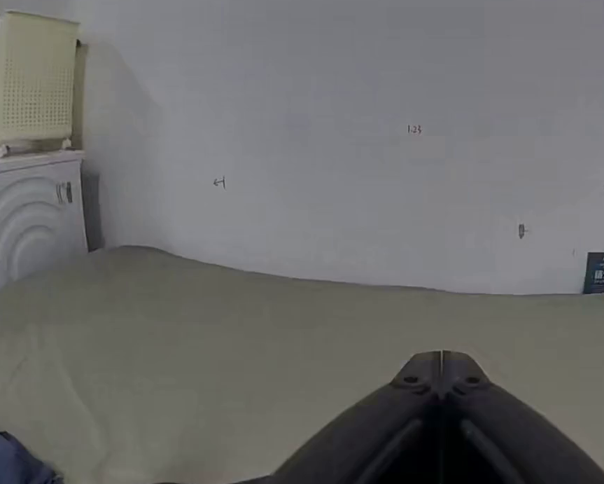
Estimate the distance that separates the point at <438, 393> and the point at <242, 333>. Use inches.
33.2 inches.
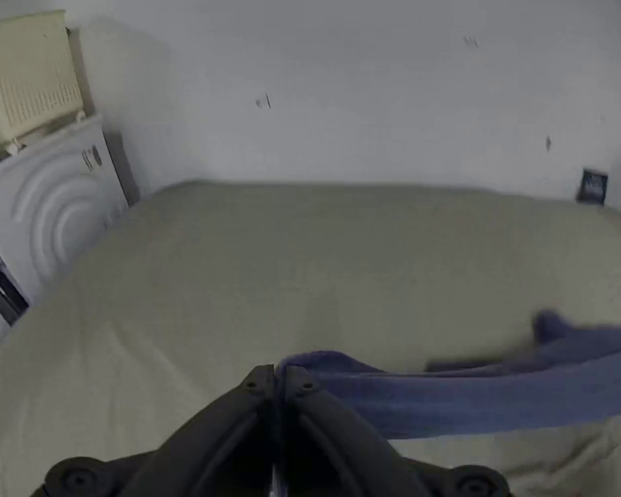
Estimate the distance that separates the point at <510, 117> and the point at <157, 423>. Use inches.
44.0 inches.
